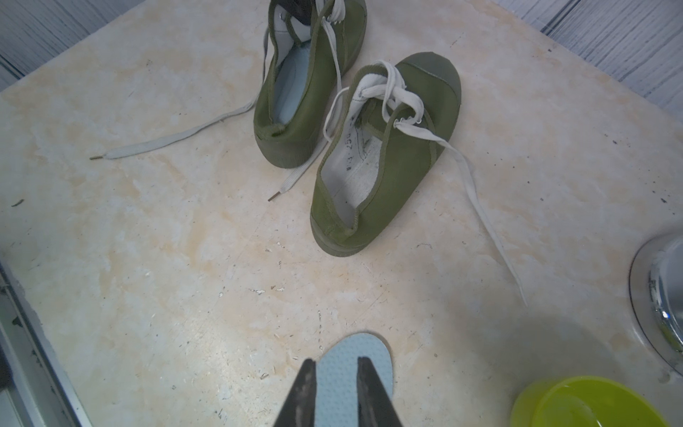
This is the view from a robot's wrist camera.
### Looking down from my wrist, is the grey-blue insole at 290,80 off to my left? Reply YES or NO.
YES

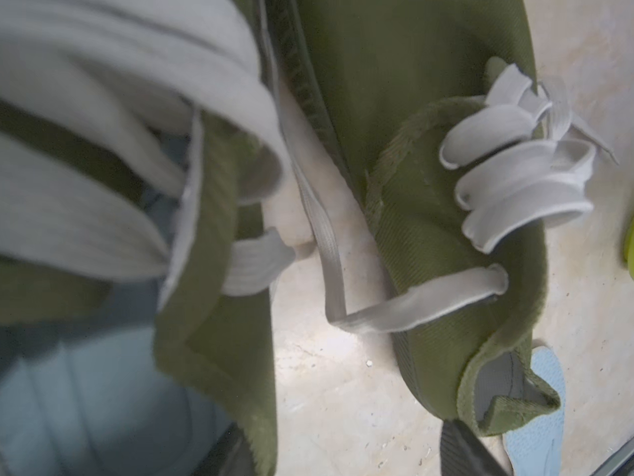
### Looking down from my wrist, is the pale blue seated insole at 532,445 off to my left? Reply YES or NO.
NO

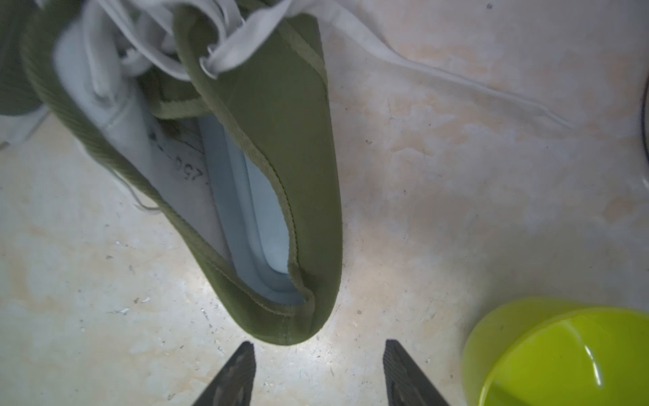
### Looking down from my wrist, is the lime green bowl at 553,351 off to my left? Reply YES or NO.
NO

